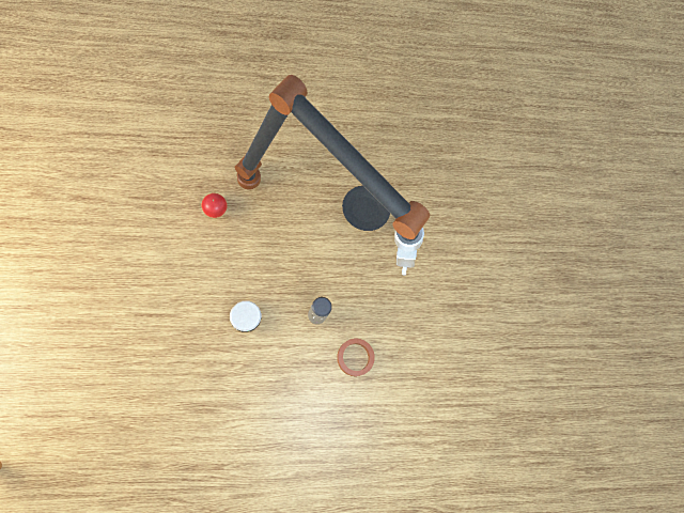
Q: How far is the plate at <363, 210> from the can at <245, 316> (centimeters)? Format: JSON
A: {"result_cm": 49}
Q: How far away from the viewer does the plate at <363, 210> sit (centimeters)? Format: JSON
A: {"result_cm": 154}
Q: Would the point at <304, 24> be more than 70 centimetres from the camera in this shot? Format: JSON
A: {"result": true}
Q: What's the range from the camera to the can at <245, 316> (centimeters)? Format: JSON
A: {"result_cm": 135}
Q: Please report the distance between the lens and the point at <99, 28>. Give it in centimeters. Format: JSON
A: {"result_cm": 159}
Q: Checking: how far is the point at <233, 313> from my camera right now (centimeters)? Format: JSON
A: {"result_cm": 135}
Q: how far is the point at <99, 28> from the point at <19, 302> in real life
Give it in centimeters. Format: JSON
A: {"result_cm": 90}
Q: Need depth of the point at <436, 255> from the camera. Give it in centimeters. Format: JSON
A: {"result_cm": 153}
